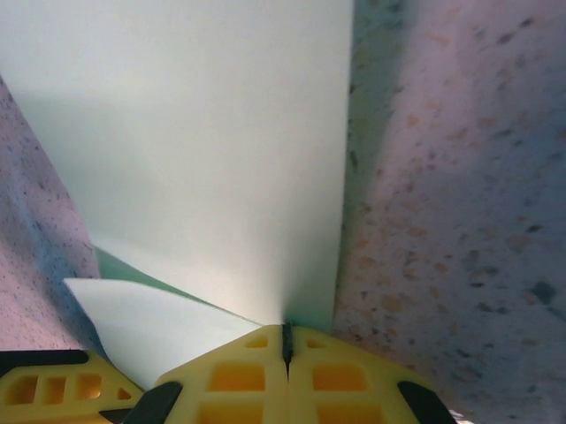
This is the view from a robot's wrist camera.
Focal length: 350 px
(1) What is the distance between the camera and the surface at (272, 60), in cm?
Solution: approximately 6.9 cm
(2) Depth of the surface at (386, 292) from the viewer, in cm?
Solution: approximately 7.4 cm
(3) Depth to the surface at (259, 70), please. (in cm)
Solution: approximately 7.1 cm
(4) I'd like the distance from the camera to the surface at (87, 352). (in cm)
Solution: approximately 15.1 cm
